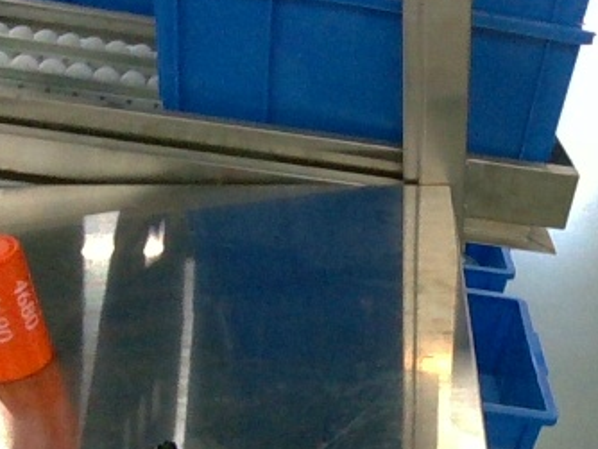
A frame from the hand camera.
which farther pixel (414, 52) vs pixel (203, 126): Pixel (203, 126)
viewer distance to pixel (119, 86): 99.4 centimeters
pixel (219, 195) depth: 76.0 centimeters
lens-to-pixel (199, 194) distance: 76.2 centimeters
